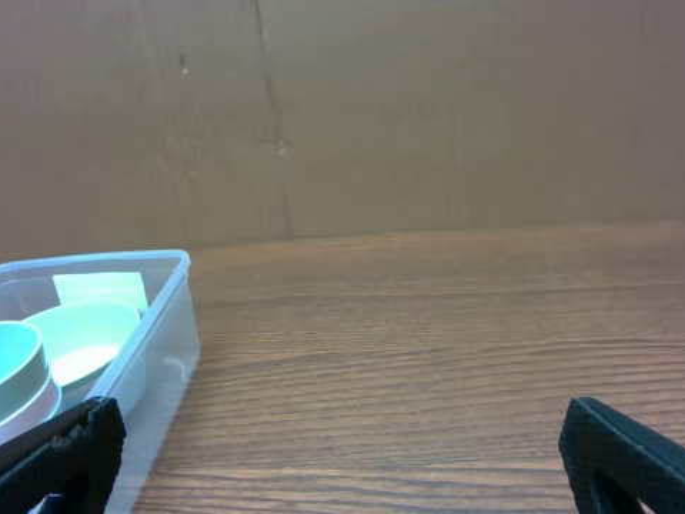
Q: From the camera's point of view, is the spot at pixel (x=288, y=29) or the spot at pixel (x=567, y=301) farther away?
A: the spot at pixel (x=288, y=29)
Q: As seen in the photo, which lies farther from the camera: the spot at pixel (x=406, y=367) or the spot at pixel (x=430, y=164)?
A: the spot at pixel (x=430, y=164)
Q: Depth reading at the spot at pixel (x=540, y=304)?
A: 17.5 inches
Q: Let me know the depth of the spot at pixel (x=554, y=243).
A: 21.8 inches
Q: From this vantage point, how far off is the spot at pixel (x=213, y=149)?
A: 23.1 inches
Q: Determine the distance from the spot at pixel (x=406, y=367) to the spot at pixel (x=213, y=149).
A: 14.7 inches
